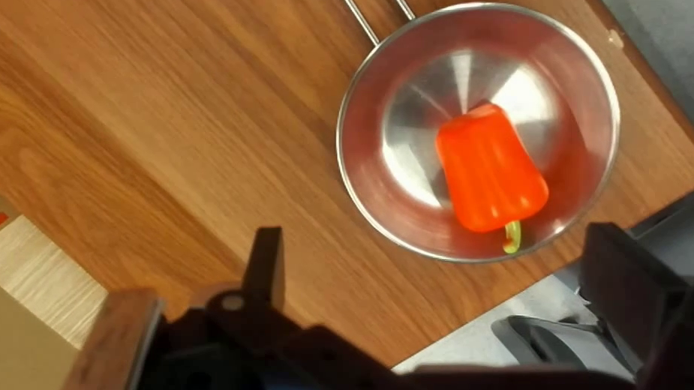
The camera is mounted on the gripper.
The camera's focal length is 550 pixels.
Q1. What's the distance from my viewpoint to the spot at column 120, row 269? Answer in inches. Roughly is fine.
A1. 15 in

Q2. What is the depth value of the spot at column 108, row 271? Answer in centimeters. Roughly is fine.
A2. 38 cm

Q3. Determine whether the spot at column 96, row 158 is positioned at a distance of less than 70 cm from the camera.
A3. yes

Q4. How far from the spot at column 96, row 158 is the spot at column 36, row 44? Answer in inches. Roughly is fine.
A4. 3 in

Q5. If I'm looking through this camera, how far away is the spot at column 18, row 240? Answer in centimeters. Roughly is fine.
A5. 38 cm

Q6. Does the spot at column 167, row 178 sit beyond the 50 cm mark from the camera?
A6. no

